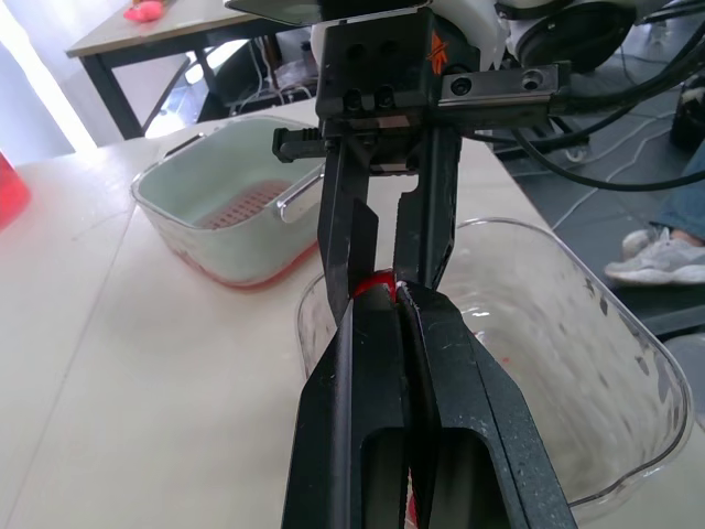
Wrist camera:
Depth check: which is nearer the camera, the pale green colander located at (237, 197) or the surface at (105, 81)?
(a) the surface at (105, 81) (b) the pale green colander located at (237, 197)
b
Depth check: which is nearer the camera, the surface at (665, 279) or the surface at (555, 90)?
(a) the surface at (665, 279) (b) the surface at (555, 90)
b
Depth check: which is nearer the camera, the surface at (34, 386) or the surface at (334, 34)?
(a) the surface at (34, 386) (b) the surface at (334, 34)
b
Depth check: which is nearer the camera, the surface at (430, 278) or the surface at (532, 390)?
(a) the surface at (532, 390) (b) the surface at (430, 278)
b
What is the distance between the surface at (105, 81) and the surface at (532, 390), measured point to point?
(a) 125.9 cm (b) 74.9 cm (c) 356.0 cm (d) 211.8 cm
a
